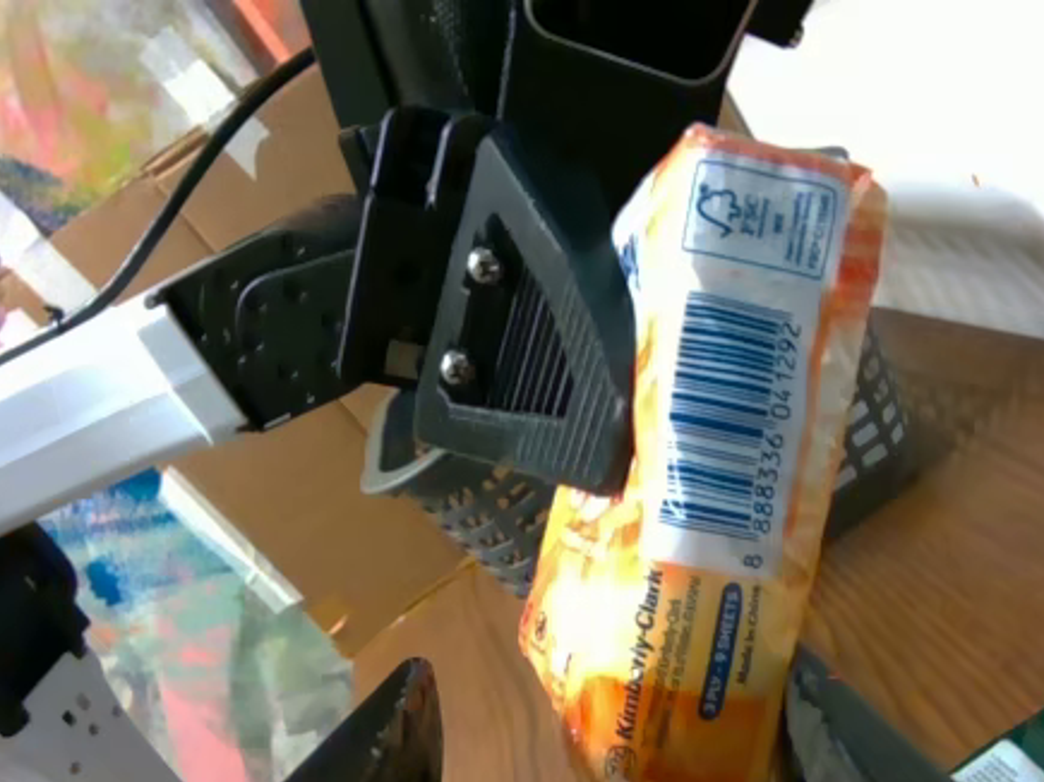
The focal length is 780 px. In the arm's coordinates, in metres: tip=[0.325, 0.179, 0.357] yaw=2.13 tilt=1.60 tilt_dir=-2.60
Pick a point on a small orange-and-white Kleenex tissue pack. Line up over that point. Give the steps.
Small orange-and-white Kleenex tissue pack: pixel (663, 620)
Spot straight below the gripper: (582, 714)
Gap right in the picture ~ 0.015 m
Gap up in the picture ~ 0.001 m
Picture right, in the arm's axes = (cos(yaw), sin(yaw)) = (cos(2.13), sin(2.13)) = (-0.531, 0.848)
Picture up, in the arm's axes = (-sin(yaw), cos(yaw)) = (-0.848, -0.531)
Move = gap right * picture right + gap up * picture up = 0.015 * (-0.531, 0.848) + 0.001 * (-0.848, -0.531) = (-0.009, 0.012) m
Target = tip + move = (0.325, 0.179) + (-0.009, 0.012) = (0.316, 0.191) m
Length of the move = sqrt((-0.009)**2 + 0.012**2) = 0.015 m
Lined up already (within 0.02 m)? 0.015 < 0.02, so yes
